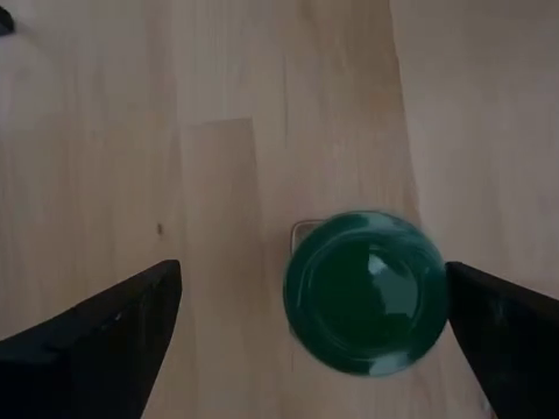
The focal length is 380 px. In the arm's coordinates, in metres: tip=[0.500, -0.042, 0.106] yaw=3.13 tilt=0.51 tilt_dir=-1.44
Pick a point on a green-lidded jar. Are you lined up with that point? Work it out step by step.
Green-lidded jar: pixel (365, 283)
Where the gripper would land: (313, 279)
Offset right in the picture ≈ 0.013 m
Offset up in the picture ≈ -0.001 m
Picture right, in the arm's axes = (cos(yaw), sin(yaw)) = (cos(3.13), sin(3.13)) = (-1.000, 0.012)
Picture up, in the arm's axes = (-sin(yaw), cos(yaw)) = (-0.012, -1.000)
Move = offset right * picture right + offset up * picture up = 0.013 * (-1.000, 0.012) + (-0.001) * (-0.012, -1.000) = (-0.013, 0.001) m
Goal = tip + move = (0.500, -0.042) + (-0.013, 0.001) = (0.487, -0.041) m
Length of the move = sqrt((-0.013)^2 + 0.001^2) = 0.013 m
Lined up (within 0.02 m)? 0.013 < 0.02, so yes
